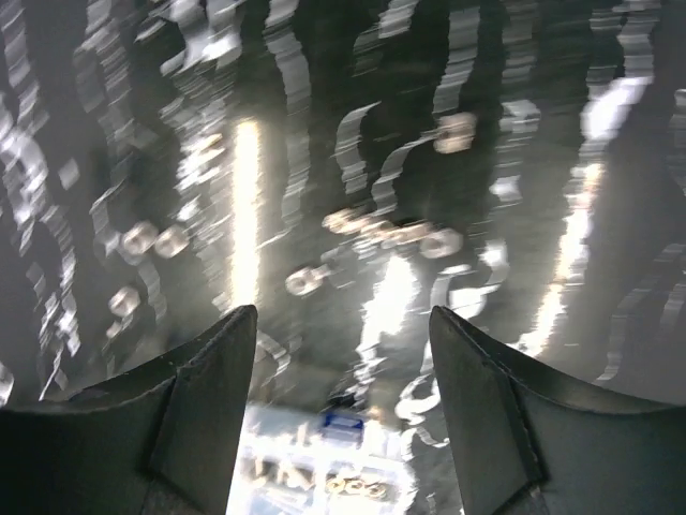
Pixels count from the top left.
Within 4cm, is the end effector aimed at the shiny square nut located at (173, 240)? no
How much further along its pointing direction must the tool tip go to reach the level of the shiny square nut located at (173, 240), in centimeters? 7.5cm
